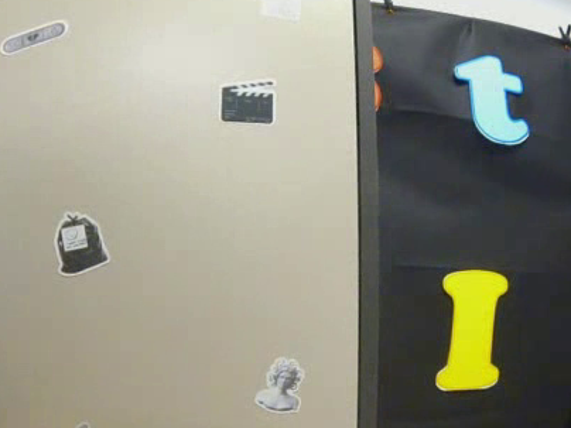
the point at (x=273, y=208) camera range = 35.0 cm.
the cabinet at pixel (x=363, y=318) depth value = 35.2 cm.
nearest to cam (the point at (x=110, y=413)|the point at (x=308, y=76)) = The point at (x=110, y=413).
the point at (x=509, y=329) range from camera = 90.2 cm.
